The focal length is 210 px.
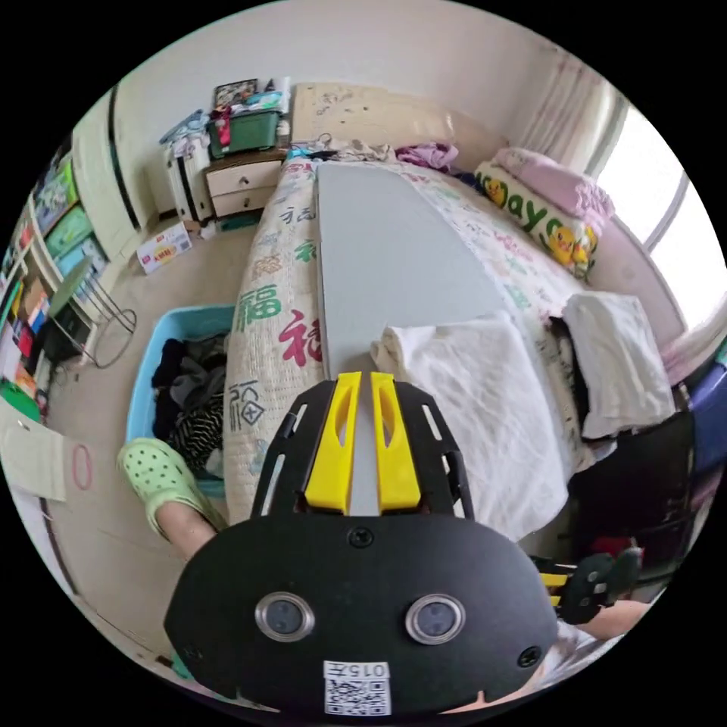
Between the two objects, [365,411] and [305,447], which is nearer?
[305,447]

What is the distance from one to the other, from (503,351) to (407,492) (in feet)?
1.087

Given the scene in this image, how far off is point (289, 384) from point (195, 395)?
1.565 feet

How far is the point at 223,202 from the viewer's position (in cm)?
102.5

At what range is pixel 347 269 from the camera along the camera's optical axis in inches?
17.01

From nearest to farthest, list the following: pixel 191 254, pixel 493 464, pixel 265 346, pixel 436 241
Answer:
pixel 493 464 → pixel 265 346 → pixel 436 241 → pixel 191 254

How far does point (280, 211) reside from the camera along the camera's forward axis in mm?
573

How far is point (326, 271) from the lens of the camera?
1.375 ft

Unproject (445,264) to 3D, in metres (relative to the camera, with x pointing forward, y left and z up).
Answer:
(0.513, -0.219, 0.288)

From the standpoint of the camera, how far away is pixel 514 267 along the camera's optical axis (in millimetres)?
645

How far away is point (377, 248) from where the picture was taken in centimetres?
49.0

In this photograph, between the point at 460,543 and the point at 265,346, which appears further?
the point at 265,346

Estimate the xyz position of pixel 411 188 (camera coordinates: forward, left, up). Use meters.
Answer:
(0.813, -0.230, 0.903)

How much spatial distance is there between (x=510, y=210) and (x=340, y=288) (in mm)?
1527

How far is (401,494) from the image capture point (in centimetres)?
6.1

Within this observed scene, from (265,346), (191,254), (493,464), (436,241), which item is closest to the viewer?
(493,464)

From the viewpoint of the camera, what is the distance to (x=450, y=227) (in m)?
0.650

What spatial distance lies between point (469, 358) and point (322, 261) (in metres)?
0.363

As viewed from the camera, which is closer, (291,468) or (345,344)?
(291,468)

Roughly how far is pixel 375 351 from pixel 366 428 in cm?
12.2

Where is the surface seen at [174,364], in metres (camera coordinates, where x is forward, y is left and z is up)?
(0.547, 0.650, 0.020)

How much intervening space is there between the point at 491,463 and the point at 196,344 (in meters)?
0.962

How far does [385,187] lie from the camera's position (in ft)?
2.480
